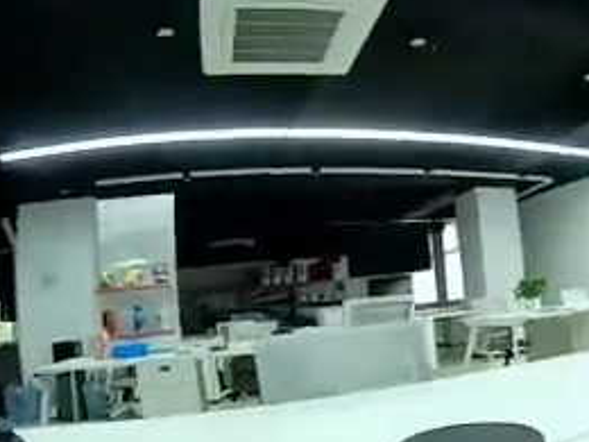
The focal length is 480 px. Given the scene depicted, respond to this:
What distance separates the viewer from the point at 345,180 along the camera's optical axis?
219.97 inches

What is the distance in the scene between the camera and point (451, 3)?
242.8cm

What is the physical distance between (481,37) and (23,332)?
5000mm

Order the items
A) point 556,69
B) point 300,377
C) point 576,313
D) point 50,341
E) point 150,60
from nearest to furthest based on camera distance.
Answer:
point 300,377, point 150,60, point 556,69, point 576,313, point 50,341

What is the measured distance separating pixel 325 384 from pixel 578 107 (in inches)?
154.71

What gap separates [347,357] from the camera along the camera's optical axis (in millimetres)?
1134

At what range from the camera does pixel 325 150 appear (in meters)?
4.962

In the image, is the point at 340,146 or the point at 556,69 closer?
the point at 556,69

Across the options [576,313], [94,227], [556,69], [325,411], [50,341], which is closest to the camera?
[325,411]

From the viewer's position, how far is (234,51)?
266.5 centimetres

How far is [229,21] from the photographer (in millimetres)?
2379

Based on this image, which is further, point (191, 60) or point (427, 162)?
point (427, 162)

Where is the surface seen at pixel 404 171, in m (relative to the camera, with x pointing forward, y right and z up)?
(5.405, 1.247, 0.584)

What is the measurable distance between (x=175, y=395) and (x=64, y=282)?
8.554 feet

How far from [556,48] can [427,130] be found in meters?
1.631

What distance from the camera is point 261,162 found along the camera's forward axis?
17.000 feet

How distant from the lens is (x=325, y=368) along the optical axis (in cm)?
111.3

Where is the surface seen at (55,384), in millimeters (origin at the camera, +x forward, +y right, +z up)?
(3678, -2184, -1297)

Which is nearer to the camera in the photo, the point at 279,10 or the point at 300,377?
the point at 300,377

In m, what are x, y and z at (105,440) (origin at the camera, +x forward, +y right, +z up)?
(0.769, -0.370, -0.378)

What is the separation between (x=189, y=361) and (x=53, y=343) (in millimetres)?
2493

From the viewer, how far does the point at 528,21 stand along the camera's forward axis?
253.8 centimetres

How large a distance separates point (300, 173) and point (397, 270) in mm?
2262
